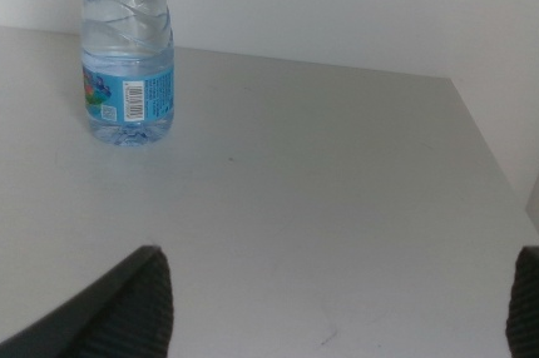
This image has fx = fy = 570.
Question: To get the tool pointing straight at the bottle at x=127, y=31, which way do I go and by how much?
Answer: left 14.1cm; up 0.2cm

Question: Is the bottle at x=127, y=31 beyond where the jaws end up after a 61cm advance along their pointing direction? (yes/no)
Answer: no

